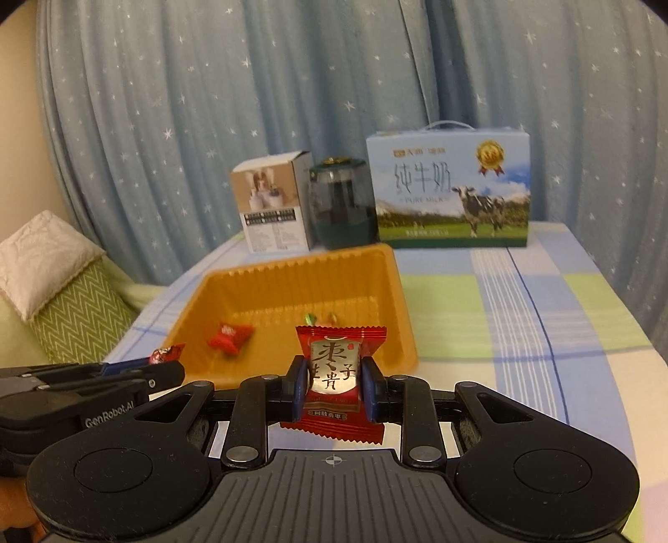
* **distance camera to the checked tablecloth seen at x=521, y=309:** 357 millimetres
* **closest between the orange tray seen at x=400, y=317 and the red candy seen at x=229, y=337:** The orange tray
* **nearest to cam (the spot at pixel x=440, y=138|the spot at pixel x=148, y=283):** The spot at pixel x=440, y=138
* **Distance (the checked tablecloth seen at x=521, y=309, the red candy seen at x=229, y=337):** 379 millimetres
* **range to the spot at pixel x=189, y=147:** 805 millimetres
* **the spot at pixel x=266, y=107 distance from lens:** 687 millimetres
* **the spot at pixel x=192, y=214 observed depth:** 917 millimetres
* **depth to the spot at pixel x=476, y=306:** 383 millimetres
